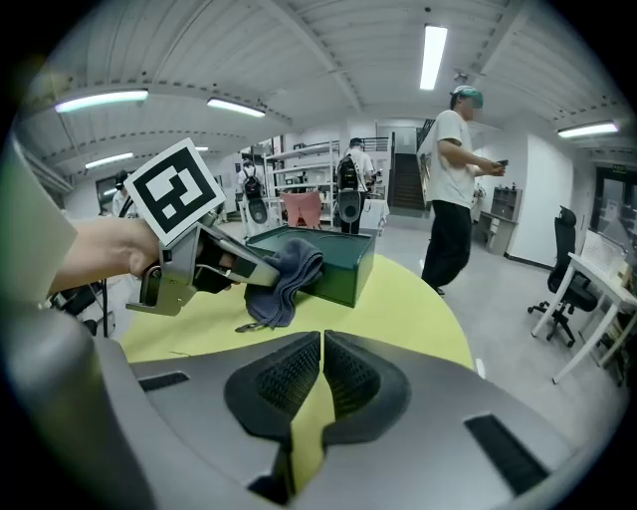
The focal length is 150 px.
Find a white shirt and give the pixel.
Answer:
(453,183)

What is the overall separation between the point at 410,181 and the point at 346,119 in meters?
3.936

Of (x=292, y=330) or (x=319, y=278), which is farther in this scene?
(x=319, y=278)

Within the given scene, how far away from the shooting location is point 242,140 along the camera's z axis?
12.513 feet

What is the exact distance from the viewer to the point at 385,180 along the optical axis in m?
4.942

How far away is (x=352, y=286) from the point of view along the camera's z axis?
0.215 meters

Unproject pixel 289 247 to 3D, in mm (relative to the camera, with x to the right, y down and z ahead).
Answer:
(-50, -16, 222)

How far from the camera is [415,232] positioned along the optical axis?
3.106 m

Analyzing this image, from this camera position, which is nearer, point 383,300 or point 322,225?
point 383,300

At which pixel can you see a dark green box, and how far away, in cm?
[333, 256], 23.9 cm

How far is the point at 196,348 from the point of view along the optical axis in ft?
0.522

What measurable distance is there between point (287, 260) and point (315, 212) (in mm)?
2445

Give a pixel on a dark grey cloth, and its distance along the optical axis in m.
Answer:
[283, 275], 0.214 m

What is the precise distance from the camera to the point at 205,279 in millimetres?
166

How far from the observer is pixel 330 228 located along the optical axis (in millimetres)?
3466

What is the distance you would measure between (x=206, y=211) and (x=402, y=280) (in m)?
0.343

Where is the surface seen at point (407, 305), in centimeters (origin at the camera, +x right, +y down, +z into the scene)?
(14.4, 8.0, 23.1)

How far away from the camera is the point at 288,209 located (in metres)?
2.526

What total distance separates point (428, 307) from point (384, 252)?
211.8 centimetres
